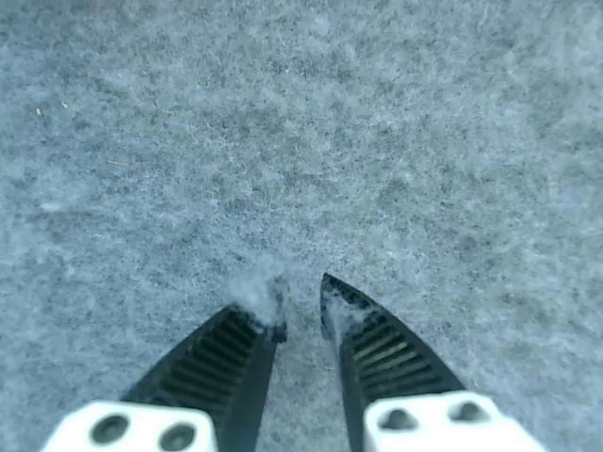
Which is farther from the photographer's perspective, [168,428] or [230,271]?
[230,271]

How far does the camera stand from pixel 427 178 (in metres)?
0.133

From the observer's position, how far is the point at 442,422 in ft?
0.232

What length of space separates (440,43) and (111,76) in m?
0.105

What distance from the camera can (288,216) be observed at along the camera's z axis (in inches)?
5.26

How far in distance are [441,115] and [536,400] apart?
0.302 ft

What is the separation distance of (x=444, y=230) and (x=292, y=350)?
0.197 feet

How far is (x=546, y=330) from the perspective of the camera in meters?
0.130

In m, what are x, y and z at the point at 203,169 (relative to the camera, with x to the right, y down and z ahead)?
(-0.031, -0.018, 0.135)

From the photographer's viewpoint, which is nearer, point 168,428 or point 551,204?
point 168,428

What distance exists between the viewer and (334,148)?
0.134 metres

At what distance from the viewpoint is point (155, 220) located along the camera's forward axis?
0.134 metres

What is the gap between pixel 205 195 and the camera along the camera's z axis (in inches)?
5.29

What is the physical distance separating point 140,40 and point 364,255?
99 millimetres

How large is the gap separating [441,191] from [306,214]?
0.043 metres

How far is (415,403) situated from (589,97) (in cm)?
11.6

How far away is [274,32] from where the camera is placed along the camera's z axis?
0.136 m

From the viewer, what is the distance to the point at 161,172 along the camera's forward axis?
5.31 inches

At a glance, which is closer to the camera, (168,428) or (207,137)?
(168,428)

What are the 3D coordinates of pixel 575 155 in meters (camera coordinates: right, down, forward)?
(0.085, -0.022, 0.133)

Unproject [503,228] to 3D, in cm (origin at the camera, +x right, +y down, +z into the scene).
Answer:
(6.2, 0.1, 13.2)
